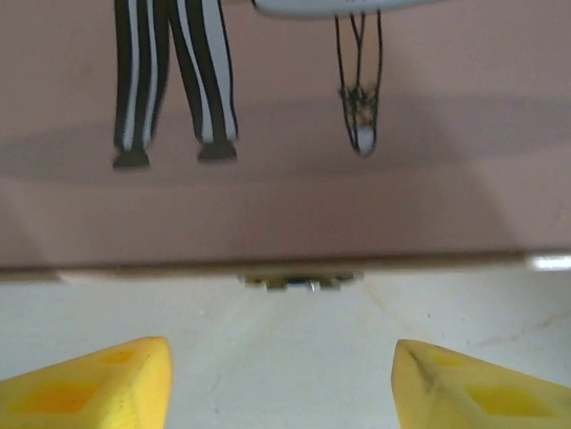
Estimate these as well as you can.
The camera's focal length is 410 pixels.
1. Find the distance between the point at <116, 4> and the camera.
6.7 centimetres.
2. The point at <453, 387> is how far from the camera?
6.8 centimetres.
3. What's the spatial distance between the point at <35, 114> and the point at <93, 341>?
11.6 centimetres.
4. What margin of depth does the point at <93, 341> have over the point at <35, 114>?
9.0 centimetres.
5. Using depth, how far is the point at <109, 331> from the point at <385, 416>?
10.8 centimetres.
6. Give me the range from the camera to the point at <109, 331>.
15.8 centimetres.
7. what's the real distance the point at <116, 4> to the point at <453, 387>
8.4 centimetres.
